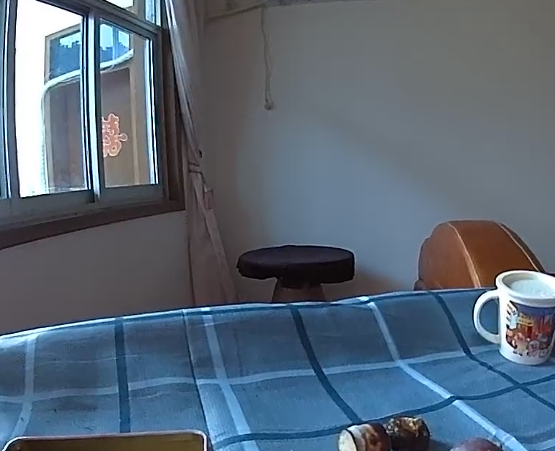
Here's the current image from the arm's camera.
pixel column 8, row 67 observed depth: 4.4 feet
depth to pixel column 181, row 39: 7.5 feet
pixel column 352, row 379 depth value: 1.5 feet
